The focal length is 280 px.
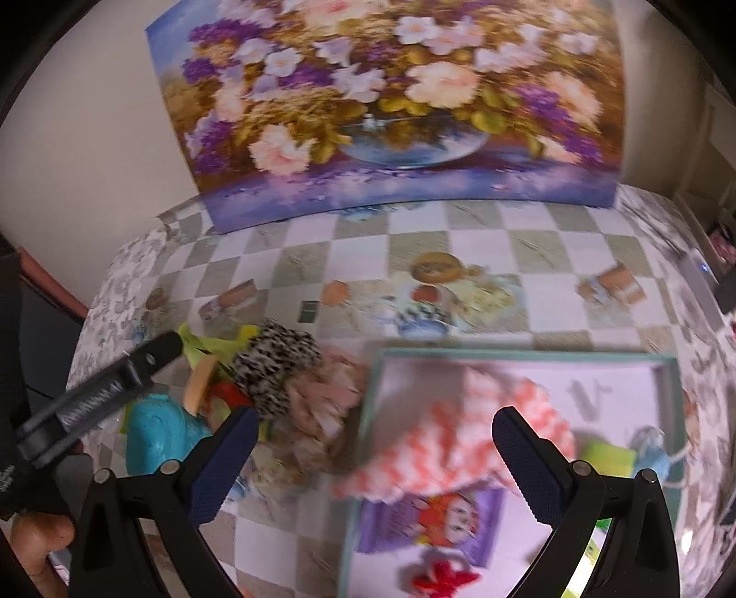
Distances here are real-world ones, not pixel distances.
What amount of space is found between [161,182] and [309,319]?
0.46 meters

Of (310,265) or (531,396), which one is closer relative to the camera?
(531,396)

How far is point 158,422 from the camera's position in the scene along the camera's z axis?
16.3 centimetres

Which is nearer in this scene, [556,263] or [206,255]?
[556,263]

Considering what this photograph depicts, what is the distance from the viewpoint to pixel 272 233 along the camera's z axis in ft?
1.16

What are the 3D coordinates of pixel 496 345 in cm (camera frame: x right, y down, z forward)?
(10.6, 1.8, 22.7)

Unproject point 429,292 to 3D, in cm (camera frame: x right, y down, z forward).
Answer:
(5.4, -3.0, 26.4)

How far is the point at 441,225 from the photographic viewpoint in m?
0.30

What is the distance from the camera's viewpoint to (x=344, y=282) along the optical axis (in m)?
0.29

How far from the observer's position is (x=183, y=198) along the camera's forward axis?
1.292 ft

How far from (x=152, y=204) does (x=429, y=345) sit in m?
0.62

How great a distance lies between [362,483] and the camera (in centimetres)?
14.9

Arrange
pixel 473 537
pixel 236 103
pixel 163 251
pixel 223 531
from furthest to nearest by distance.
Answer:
pixel 163 251, pixel 236 103, pixel 223 531, pixel 473 537

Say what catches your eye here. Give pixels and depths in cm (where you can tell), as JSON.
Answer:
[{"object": "red bow", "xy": [441, 577]}, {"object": "leopard-print scrunchie", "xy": [275, 363], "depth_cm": 19.5}, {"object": "flower painting", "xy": [391, 106], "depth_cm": 23.8}, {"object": "pale teal tray", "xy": [506, 353], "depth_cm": 20.0}, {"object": "purple doll-print cloth", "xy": [441, 520], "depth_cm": 14.8}, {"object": "pink-and-white checked cloth", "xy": [460, 441], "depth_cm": 14.7}]

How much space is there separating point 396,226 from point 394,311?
0.365ft

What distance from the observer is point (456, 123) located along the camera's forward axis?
24.2 centimetres

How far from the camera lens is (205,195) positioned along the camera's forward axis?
0.33m

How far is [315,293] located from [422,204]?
0.17m
